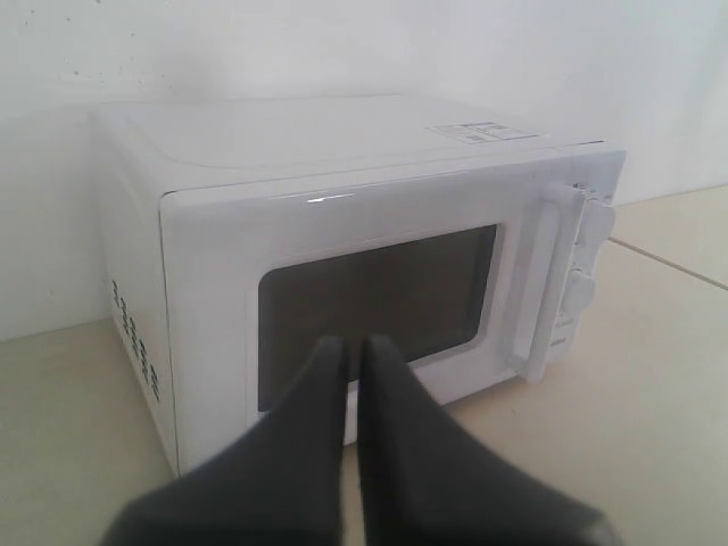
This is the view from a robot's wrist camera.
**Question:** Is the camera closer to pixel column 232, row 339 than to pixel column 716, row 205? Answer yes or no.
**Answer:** yes

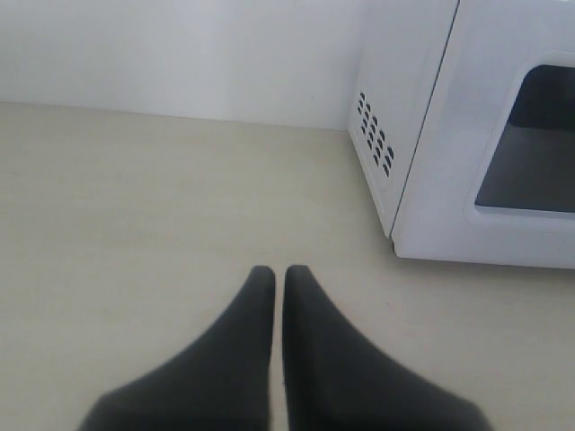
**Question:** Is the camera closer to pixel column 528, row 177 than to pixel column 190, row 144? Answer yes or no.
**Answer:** yes

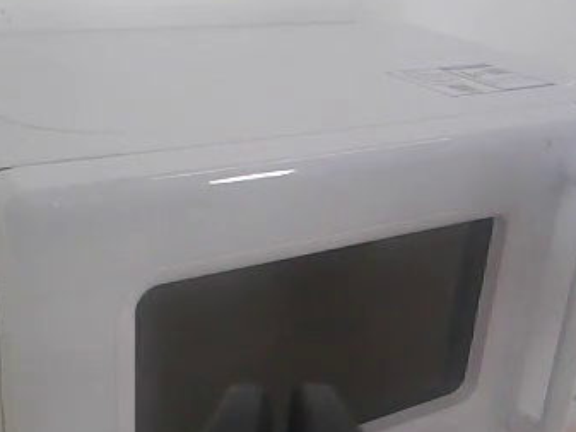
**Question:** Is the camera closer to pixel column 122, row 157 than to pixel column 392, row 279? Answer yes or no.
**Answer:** yes

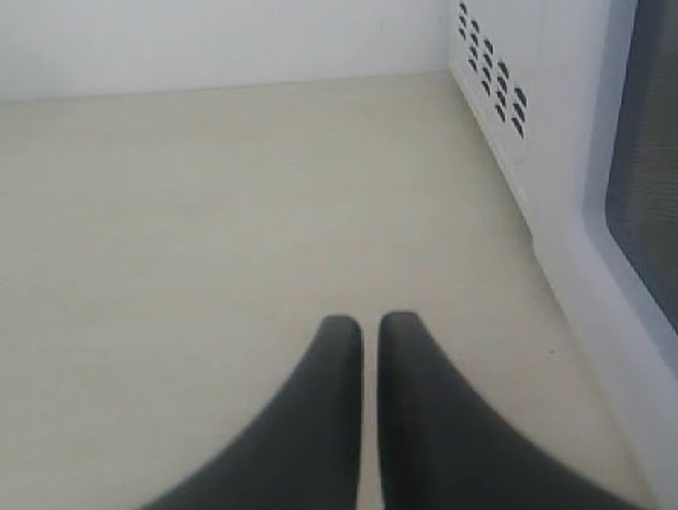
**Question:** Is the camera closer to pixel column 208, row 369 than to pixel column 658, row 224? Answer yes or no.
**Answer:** no

